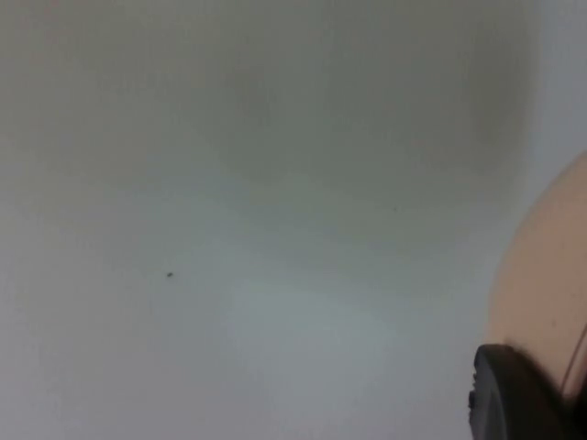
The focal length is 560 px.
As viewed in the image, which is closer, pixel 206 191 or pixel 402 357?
pixel 206 191

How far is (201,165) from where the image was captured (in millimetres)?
235

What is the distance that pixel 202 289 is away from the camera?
0.25 metres

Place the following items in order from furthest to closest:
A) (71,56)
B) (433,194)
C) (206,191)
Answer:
(433,194)
(206,191)
(71,56)

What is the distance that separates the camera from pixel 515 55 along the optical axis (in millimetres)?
261

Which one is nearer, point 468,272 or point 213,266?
point 213,266

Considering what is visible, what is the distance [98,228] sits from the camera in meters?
0.23

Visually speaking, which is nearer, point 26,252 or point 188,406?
point 26,252

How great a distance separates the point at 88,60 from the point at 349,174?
116 millimetres

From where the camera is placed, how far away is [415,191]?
0.859 feet

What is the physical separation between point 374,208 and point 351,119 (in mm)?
42

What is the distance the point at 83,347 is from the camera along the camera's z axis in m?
0.24

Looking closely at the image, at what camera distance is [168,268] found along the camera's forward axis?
24.0 centimetres

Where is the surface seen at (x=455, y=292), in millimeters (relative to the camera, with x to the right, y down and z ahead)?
(78, 31, 279)

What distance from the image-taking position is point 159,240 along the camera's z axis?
0.24 meters

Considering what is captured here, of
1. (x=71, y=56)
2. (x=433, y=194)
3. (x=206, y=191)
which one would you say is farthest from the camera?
(x=433, y=194)

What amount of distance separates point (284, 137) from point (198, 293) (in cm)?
7.8

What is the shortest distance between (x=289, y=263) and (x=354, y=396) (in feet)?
0.25

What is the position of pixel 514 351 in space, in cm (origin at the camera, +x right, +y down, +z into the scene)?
(4.3, 2.4, 11.3)

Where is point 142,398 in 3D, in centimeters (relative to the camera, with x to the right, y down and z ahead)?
(-6.8, 7.4, 25.0)

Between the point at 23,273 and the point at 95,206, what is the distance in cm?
3.9

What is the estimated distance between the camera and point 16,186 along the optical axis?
0.719 feet

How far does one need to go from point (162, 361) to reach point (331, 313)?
0.259ft
